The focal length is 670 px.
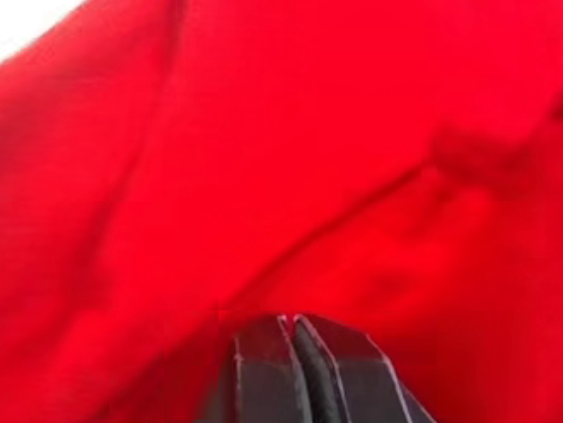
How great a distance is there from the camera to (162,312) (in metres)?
0.087

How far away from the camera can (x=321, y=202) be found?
0.098 meters

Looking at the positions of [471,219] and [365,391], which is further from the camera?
[471,219]

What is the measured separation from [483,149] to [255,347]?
49 millimetres

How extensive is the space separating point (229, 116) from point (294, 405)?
4.6cm

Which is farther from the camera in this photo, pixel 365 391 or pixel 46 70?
pixel 46 70

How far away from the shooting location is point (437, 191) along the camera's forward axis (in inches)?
4.07

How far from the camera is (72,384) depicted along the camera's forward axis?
83mm

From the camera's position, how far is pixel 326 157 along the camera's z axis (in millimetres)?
100

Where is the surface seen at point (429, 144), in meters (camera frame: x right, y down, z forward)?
(0.022, -0.010, 0.104)

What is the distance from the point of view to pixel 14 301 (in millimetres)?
87

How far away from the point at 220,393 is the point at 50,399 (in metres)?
0.026

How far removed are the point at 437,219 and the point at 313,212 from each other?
0.062 feet

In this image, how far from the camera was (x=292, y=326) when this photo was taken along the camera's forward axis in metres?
0.080

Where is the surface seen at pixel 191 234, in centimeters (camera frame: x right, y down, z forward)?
(-1.2, 0.3, 9.2)

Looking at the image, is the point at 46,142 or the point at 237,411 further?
the point at 46,142

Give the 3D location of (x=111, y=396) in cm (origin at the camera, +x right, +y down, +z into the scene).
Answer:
(-2.2, 2.4, 8.4)

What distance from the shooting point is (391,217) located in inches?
4.01

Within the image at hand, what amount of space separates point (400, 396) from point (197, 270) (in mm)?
33

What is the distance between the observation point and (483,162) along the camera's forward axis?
0.103 meters

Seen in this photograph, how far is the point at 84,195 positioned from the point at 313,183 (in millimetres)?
33
